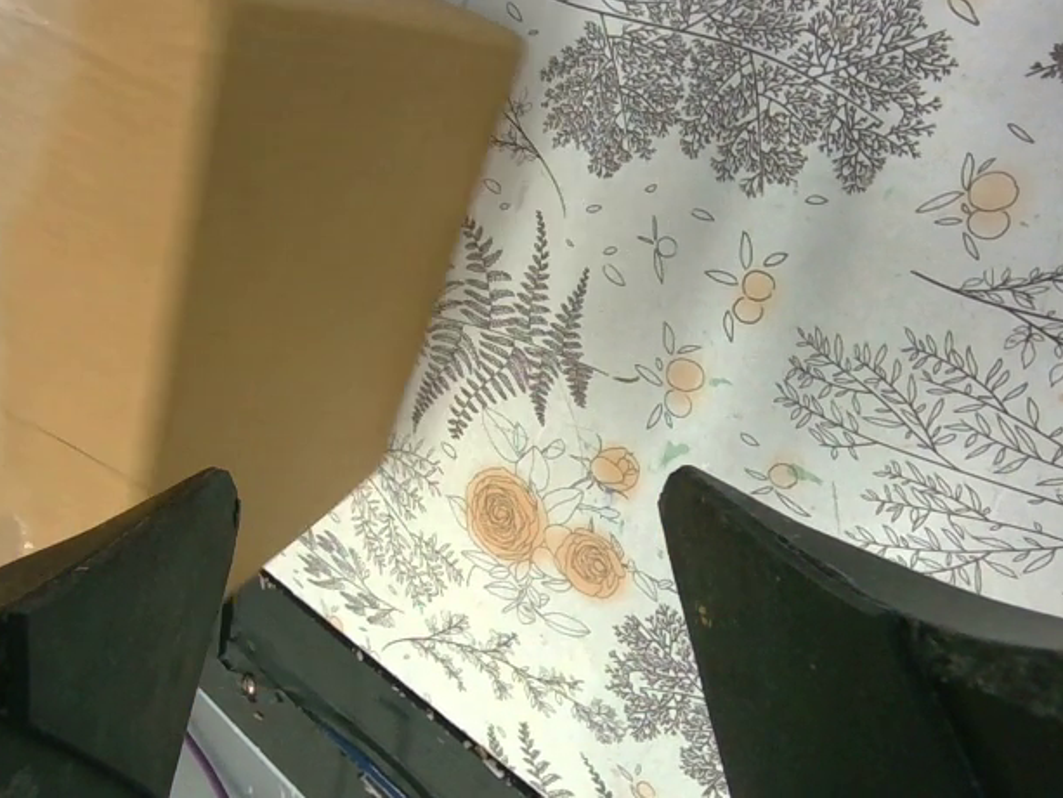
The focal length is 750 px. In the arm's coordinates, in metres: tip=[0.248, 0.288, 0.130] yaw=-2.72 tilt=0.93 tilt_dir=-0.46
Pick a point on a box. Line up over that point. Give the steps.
Box: pixel (151, 172)
Where the gripper would land: (703, 386)
Gap right in the image ~ -0.048 m
Gap up in the image ~ 0.061 m
Image right, in the arm's axes = (cos(yaw), sin(yaw)) = (cos(-2.72), sin(-2.72)) = (-0.912, -0.409)
Image up, in the arm's axes = (-sin(yaw), cos(yaw)) = (0.409, -0.912)
Move = gap right * image right + gap up * image up = -0.048 * (-0.912, -0.409) + 0.061 * (0.409, -0.912) = (0.069, -0.036) m
Goal = tip + move = (0.248, 0.288) + (0.069, -0.036) = (0.317, 0.252) m
Length of the move = sqrt(0.069**2 + (-0.036)**2) = 0.078 m
Lined up already (within 0.02 m)? 0.078 >= 0.02, so no
